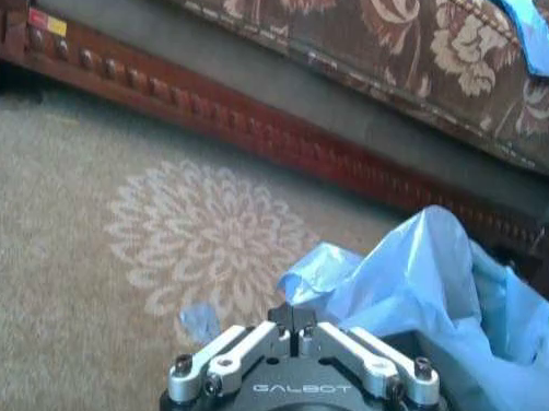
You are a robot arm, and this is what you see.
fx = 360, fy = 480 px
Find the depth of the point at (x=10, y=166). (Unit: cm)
54.9 cm
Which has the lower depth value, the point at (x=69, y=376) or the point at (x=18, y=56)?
The point at (x=69, y=376)
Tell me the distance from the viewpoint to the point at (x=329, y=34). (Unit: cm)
63.2 cm
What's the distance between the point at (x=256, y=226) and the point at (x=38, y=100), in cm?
48.4 cm
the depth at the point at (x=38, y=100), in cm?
71.7 cm
